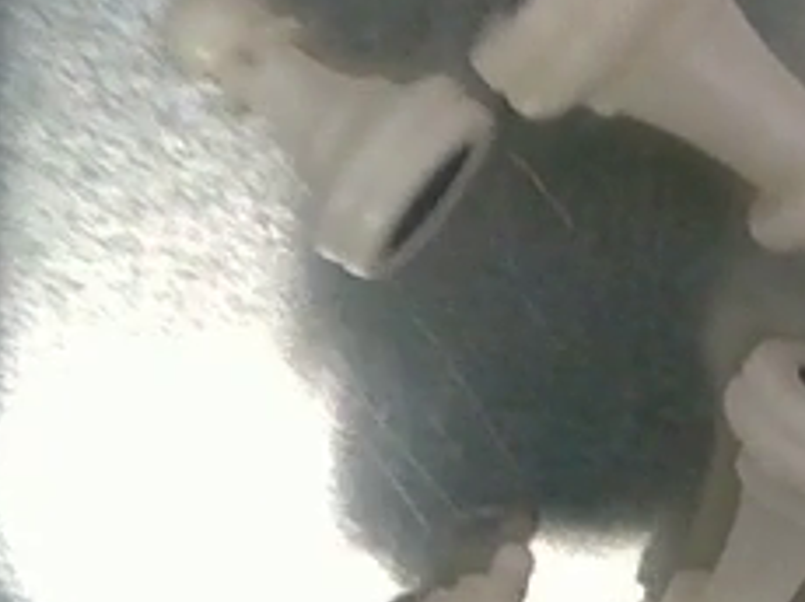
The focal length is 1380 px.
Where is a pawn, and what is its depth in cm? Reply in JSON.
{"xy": [386, 155], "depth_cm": 9.8}
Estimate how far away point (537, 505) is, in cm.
11.3
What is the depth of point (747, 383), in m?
0.098
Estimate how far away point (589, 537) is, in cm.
11.3
